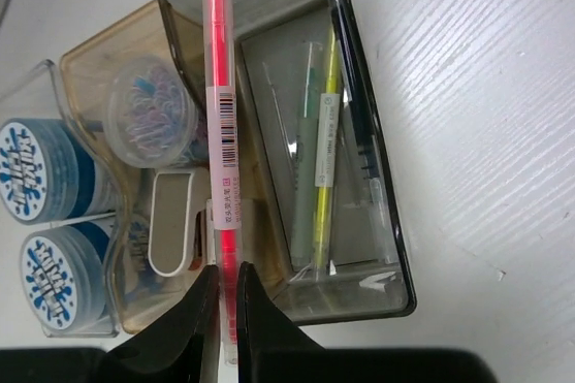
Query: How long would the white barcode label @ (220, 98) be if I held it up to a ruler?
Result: around 48 mm
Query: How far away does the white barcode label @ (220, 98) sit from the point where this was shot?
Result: around 136 mm
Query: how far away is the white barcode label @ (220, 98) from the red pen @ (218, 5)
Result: around 29 mm
